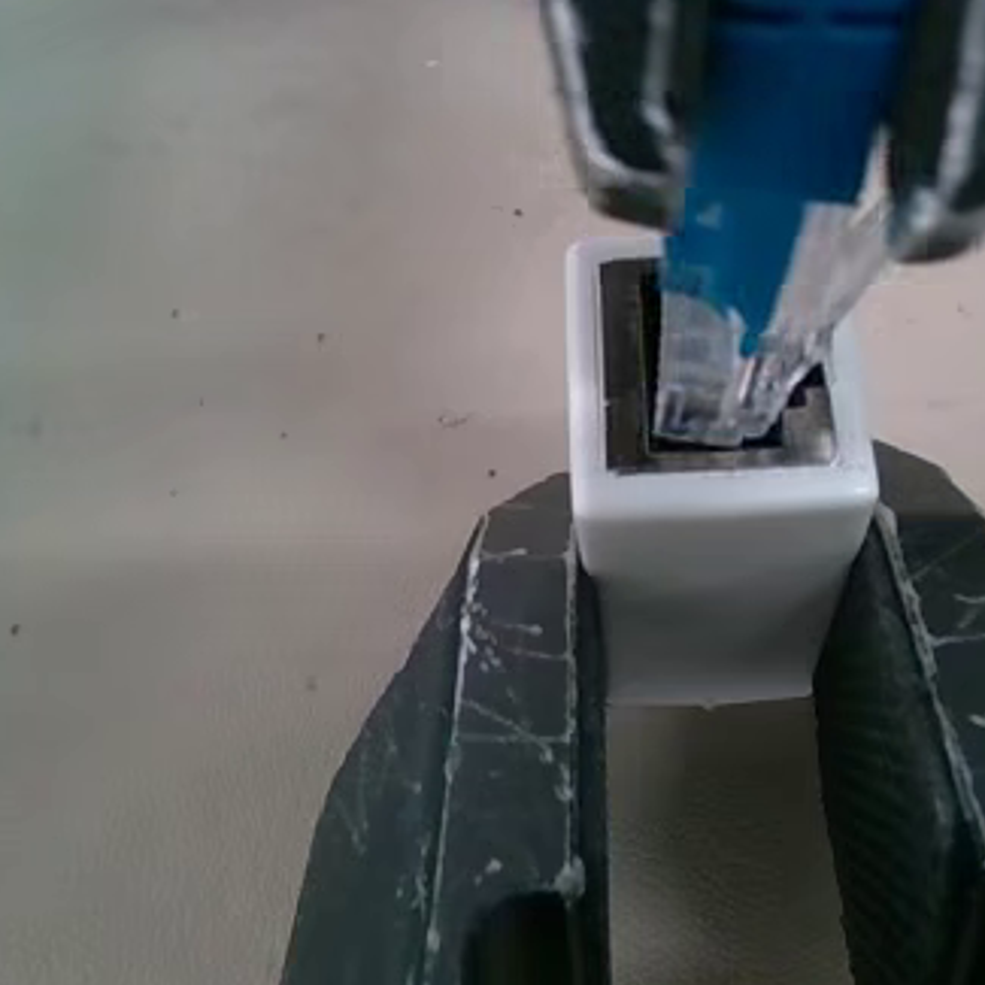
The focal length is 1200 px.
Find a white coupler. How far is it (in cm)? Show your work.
Position in the image: (719, 534)
Endpoints: (571, 472), (877, 472)
Span in the image = 877 - 571 = 306 px
Real span ~ 1.9 cm
Distance = focal length * real span / span in the image = 1200 * 1.9 / 306 = 7.5 cm
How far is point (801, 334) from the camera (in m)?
0.064
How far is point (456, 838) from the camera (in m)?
0.061
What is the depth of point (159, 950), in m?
0.092
